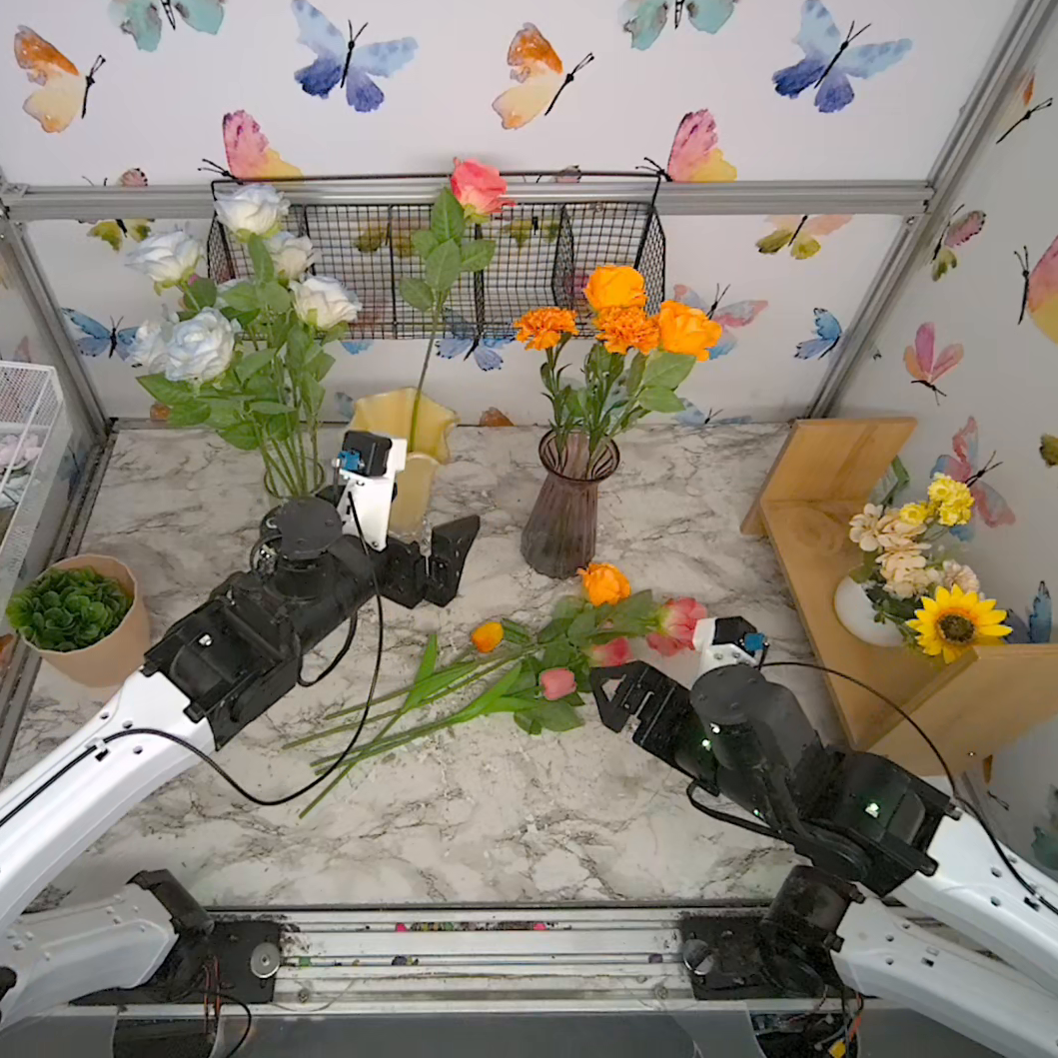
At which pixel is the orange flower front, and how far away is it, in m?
(619, 329), 0.819 m
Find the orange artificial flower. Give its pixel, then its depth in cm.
(685, 334), 81.4 cm
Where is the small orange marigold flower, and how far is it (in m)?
(540, 328), 0.849 m
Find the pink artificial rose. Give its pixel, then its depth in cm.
(451, 241), 85.2 cm
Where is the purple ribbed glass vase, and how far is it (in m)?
(559, 530), 0.997 m
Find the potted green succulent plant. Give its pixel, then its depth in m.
(86, 616), 0.877 m
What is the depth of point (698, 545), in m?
1.090
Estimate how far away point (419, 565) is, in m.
0.611
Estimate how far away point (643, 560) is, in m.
1.068
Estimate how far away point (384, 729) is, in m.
0.906
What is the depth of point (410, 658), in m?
0.971
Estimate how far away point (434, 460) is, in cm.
89.8
